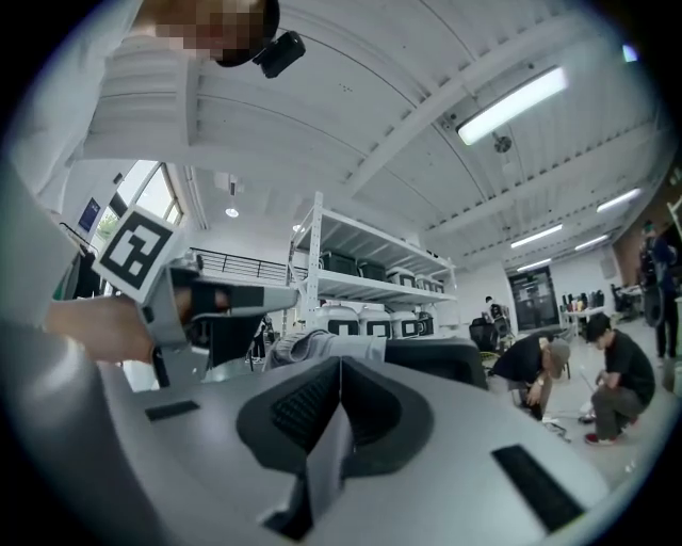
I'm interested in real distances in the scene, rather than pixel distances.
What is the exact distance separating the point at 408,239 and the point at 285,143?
2.36 meters

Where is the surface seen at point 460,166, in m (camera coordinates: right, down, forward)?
(1.493, -1.342, 1.549)

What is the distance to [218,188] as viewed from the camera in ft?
13.29

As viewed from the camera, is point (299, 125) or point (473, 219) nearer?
point (299, 125)

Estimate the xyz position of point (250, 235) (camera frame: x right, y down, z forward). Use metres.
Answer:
(-3.873, -1.585, 6.148)

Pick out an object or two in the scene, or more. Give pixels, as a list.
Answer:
- garment (320, 346)

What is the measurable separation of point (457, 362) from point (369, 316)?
1.06 m

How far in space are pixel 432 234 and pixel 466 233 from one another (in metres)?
0.85

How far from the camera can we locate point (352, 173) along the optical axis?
1.82 m

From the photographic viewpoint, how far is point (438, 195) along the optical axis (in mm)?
2082

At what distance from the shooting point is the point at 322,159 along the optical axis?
5.272ft

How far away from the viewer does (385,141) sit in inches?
53.47

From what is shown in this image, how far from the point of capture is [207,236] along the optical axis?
545.7cm

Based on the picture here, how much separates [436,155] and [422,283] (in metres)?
1.51

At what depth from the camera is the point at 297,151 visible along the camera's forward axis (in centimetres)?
149.0

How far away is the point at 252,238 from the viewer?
20.133 ft

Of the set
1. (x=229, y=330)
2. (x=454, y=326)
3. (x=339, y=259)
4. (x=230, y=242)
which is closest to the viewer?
(x=229, y=330)

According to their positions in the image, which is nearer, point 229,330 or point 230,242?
point 229,330
